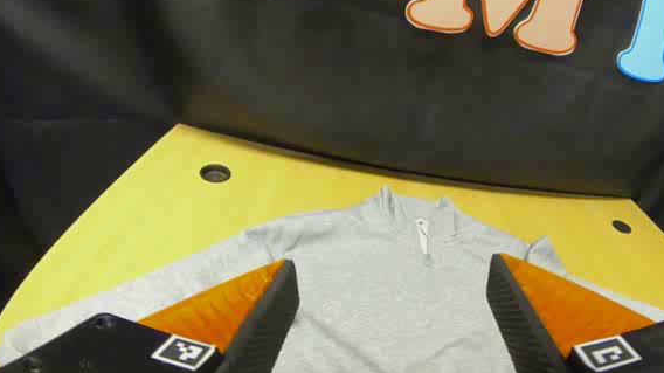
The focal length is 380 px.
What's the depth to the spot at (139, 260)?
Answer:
Approx. 16.7 inches.
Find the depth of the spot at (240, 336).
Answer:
Approx. 3.9 inches.
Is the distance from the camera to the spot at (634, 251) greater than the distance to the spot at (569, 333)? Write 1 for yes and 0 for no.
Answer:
1
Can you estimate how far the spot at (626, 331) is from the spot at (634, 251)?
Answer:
Approx. 26.7 inches.
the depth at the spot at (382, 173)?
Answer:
Approx. 26.9 inches.
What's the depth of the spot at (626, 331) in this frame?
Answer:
Approx. 2.9 inches.
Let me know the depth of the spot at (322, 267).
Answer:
Approx. 18.4 inches.
